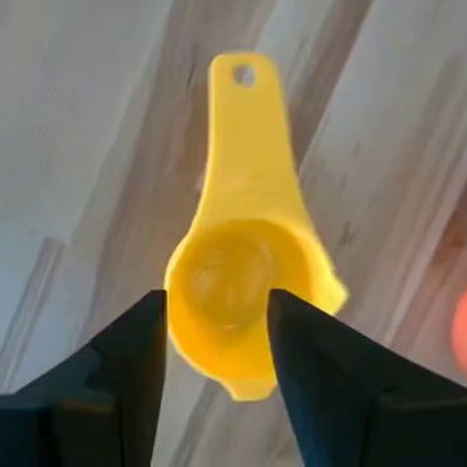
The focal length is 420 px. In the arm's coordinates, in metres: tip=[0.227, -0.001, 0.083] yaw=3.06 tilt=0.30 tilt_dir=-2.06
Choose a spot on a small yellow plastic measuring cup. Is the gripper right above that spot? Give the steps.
Small yellow plastic measuring cup: at (243, 297)
Where the gripper would land: (189, 269)
Offset right in the picture ≈ 0.027 m
Offset up in the picture ≈ -0.017 m
Picture right, in the arm's axes = (cos(yaw), sin(yaw)) = (cos(3.06), sin(3.06)) = (-0.997, 0.082)
Picture up, in the arm's axes = (-sin(yaw), cos(yaw)) = (-0.082, -0.997)
Move = offset right · picture right + offset up · picture up = 0.027 · (-0.997, 0.082) + (-0.017) · (-0.082, -0.997) = (-0.026, 0.019) m
Target = tip + move = (0.227, -0.001) + (-0.026, 0.019) = (0.201, 0.018) m
Length of the move = √((-0.026)² + 0.019²) = 0.032 m
Lined up (within 0.02 m)? 0.032 ≥ 0.02, so no
